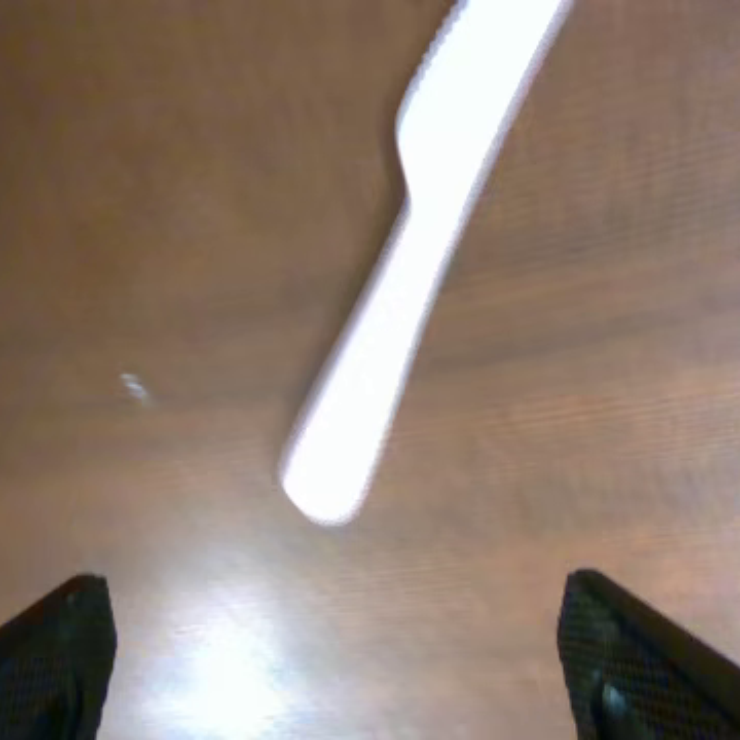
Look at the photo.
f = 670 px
> how far do I still have to push forward to be even with the knife
Approx. 10.8 cm.
> Using the camera on the wrist, should the hand be nudged up or down to point right at the knife?
Up.
> Would lining up on the knife mean heading right?
Yes.
